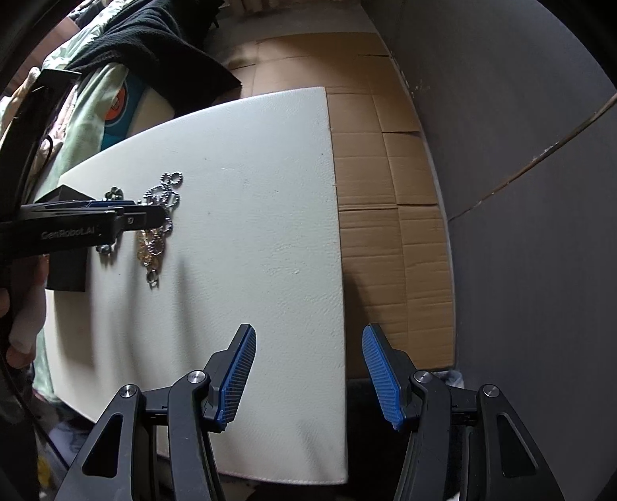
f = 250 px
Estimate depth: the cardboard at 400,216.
About 24.5 inches.
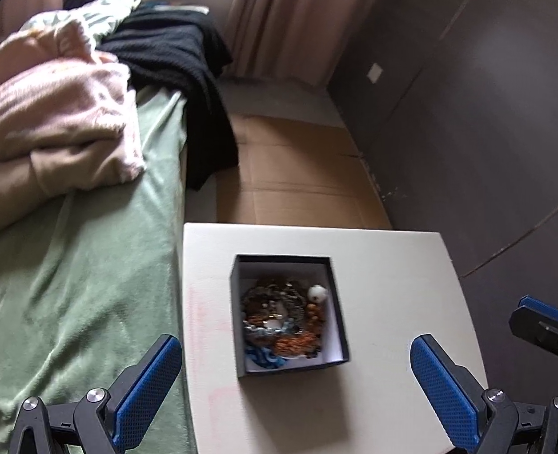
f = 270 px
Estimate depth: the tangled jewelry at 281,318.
About 10.8 inches.
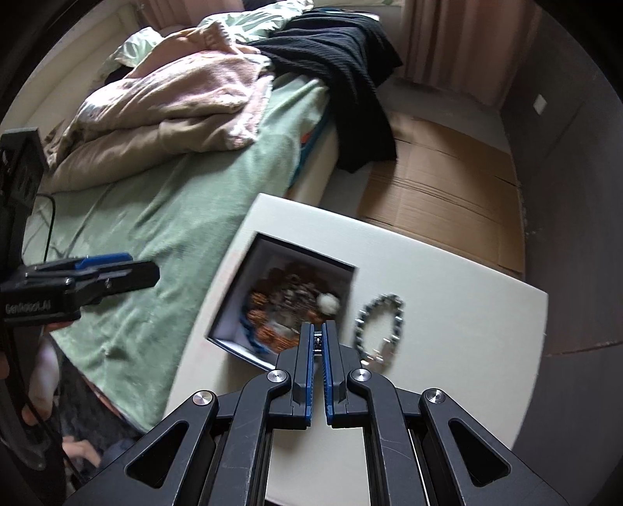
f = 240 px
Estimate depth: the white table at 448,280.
About 9.9 inches.
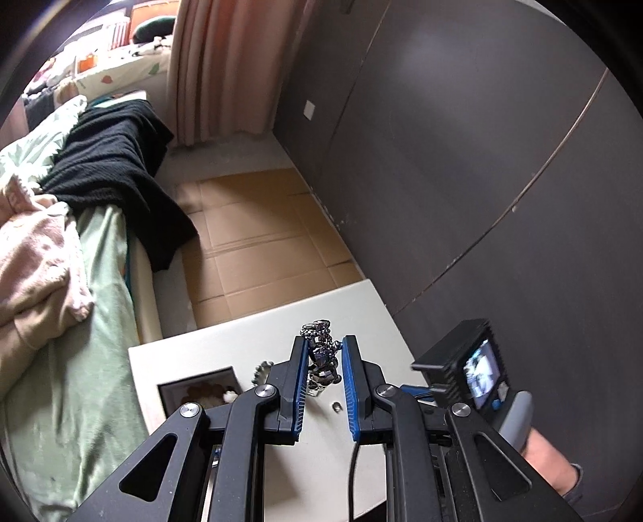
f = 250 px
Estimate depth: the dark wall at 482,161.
About 19.0 inches.
